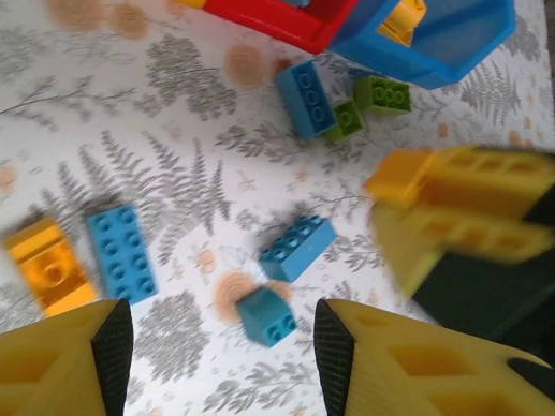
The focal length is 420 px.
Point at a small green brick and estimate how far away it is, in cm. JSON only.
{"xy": [380, 95], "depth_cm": 42.5}
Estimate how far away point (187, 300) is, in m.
0.31
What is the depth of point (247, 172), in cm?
35.4
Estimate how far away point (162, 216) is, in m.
0.31
